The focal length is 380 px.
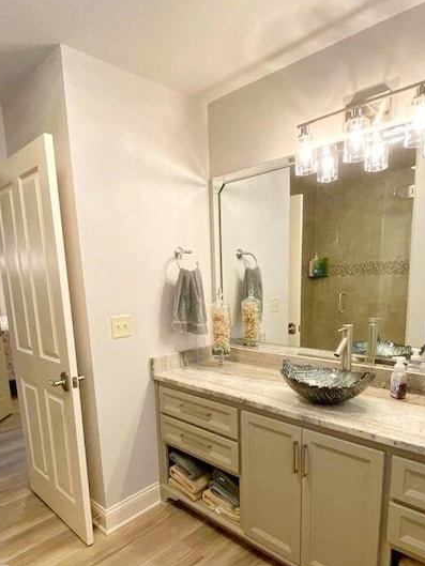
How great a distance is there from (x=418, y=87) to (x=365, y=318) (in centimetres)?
99

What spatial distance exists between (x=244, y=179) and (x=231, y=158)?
0.46ft

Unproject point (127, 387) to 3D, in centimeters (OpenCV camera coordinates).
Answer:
(-48, 61, 208)

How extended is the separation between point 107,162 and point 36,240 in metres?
0.54

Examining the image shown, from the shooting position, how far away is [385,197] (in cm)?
193

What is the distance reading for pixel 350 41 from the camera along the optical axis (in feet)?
6.45

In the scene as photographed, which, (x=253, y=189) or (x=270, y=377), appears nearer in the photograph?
(x=270, y=377)

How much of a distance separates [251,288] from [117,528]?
5.44 ft

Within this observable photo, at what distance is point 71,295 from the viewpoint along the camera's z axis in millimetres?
2020

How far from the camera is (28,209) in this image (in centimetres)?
201

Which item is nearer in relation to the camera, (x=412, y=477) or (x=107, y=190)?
(x=412, y=477)

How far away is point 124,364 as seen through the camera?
208 cm

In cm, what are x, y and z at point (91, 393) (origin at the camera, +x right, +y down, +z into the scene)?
(-65, 60, 195)

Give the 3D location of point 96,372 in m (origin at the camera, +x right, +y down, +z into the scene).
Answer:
(-0.61, 0.49, 1.95)

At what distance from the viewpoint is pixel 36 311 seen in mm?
2044

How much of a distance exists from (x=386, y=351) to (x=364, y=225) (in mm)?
642

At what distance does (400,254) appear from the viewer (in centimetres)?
186

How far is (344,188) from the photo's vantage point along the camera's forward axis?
2.09 metres

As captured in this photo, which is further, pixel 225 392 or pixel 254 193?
pixel 254 193

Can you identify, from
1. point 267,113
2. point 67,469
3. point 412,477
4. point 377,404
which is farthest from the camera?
point 267,113

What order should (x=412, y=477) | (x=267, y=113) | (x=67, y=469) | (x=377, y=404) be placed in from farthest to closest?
(x=267, y=113)
(x=67, y=469)
(x=377, y=404)
(x=412, y=477)

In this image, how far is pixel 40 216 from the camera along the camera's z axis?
75.4 inches

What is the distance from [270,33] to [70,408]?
1.98 metres
